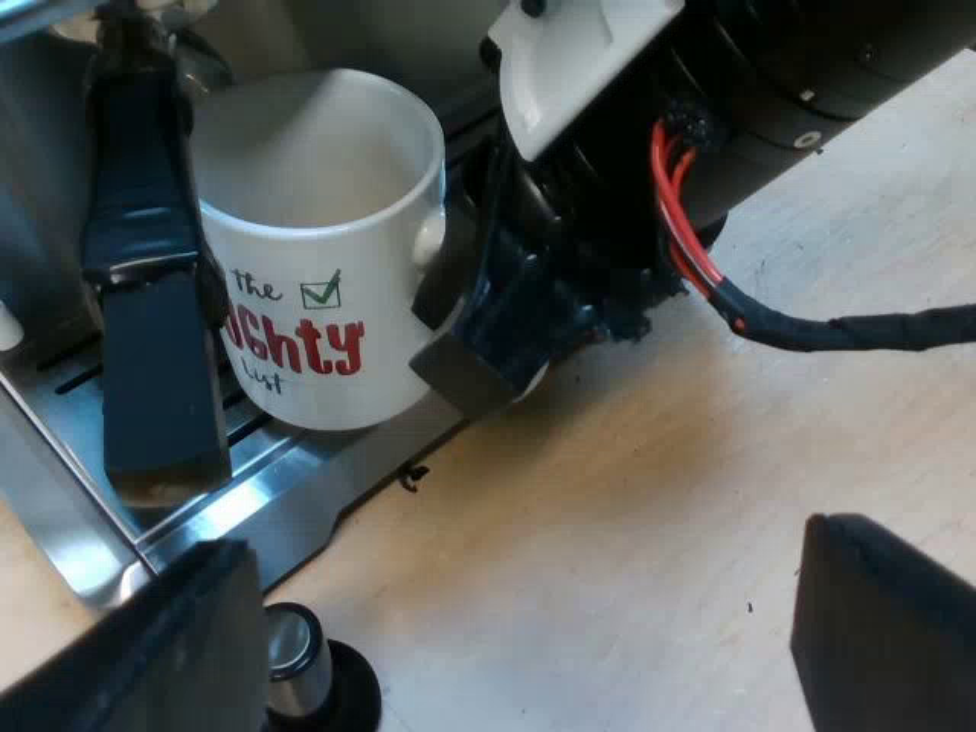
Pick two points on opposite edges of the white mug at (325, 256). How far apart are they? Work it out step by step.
True size ≈ 12.2 cm
Edges: (312, 74), (339, 429)
Size in the image = √((339 - 312)² + (429 - 74)²) = 356 px
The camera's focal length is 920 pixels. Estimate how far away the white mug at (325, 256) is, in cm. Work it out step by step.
Distance from the camera = focal length × true size / size in the image = 920 × 12.2 / 356 = 31.5 cm
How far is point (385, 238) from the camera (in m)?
0.270
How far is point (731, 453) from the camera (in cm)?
40.6
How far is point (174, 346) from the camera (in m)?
0.183
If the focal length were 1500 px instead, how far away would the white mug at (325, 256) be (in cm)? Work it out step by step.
Distance from the camera = focal length × true size / size in the image = 1500 × 12.2 / 356 = 51.4 cm
